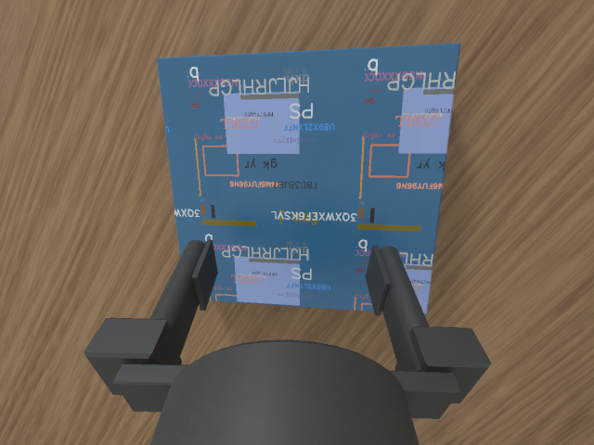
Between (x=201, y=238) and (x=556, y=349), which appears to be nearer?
(x=201, y=238)

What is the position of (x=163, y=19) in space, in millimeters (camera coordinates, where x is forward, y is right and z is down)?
(170, -79, -120)

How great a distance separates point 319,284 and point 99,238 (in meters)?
0.17

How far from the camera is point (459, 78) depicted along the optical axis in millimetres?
158

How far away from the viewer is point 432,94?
134 millimetres

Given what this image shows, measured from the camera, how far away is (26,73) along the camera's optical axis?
19.0 centimetres

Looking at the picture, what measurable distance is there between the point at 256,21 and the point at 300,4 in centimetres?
2.6

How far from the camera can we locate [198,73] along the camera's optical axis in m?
0.14

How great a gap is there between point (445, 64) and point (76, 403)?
0.38 meters

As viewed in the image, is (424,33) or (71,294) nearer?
(424,33)

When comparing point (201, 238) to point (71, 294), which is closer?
point (201, 238)

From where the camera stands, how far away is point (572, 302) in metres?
0.18

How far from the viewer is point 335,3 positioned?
0.16 metres

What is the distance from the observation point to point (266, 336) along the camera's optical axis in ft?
0.71

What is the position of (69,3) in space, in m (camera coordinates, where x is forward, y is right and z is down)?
(0.175, -0.138, -0.133)

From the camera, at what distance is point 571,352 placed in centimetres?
18.9

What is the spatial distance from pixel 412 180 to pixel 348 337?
124 millimetres
